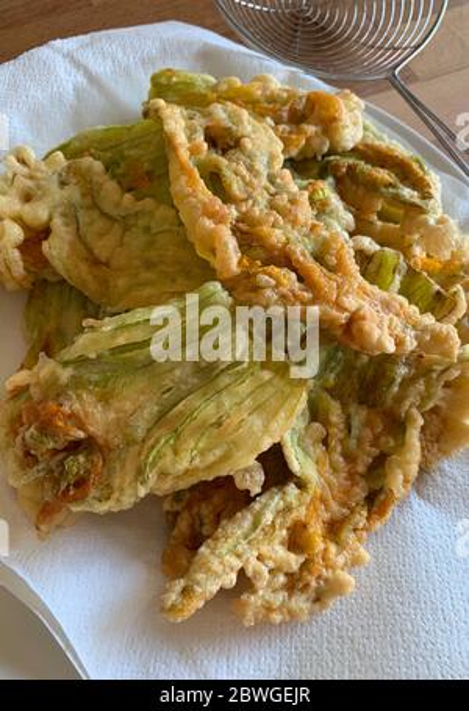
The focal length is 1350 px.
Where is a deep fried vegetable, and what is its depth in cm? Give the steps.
Pixel: (277, 235)
Opposite edges: (149, 110), (452, 357)
Span in pixels = sqrt((452 - 149)^2 + (357 - 110)^2) = 391 px
Actual span: about 12.5 cm
Distance from the camera = focal length * actual span / span in pixels = 1350 * 12.5 / 391 = 43.2 cm
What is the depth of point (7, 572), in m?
0.41
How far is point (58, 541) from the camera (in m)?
0.42
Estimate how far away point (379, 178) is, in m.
0.47
